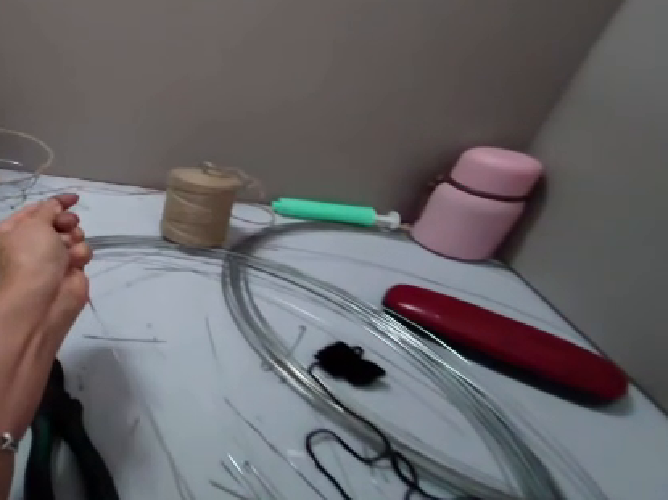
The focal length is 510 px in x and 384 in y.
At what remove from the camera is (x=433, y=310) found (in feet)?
2.134

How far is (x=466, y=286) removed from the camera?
751 millimetres

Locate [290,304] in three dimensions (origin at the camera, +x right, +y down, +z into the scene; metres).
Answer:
(-0.039, 0.075, 0.609)

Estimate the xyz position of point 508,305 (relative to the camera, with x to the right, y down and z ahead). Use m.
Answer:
(0.152, 0.062, 0.744)

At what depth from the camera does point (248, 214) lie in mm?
745

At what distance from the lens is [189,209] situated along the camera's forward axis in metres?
0.603

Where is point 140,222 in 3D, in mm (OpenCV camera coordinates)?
(-202, -23, 647)

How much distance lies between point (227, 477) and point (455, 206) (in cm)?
48.2

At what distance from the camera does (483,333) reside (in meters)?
0.638

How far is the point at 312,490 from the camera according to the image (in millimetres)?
450

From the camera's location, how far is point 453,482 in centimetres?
49.0

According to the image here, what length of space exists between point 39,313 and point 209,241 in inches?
14.22

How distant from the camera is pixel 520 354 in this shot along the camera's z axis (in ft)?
2.061

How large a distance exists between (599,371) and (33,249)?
48.4 cm

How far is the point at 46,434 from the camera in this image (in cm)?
36.9

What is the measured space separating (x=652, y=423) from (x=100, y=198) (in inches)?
20.41
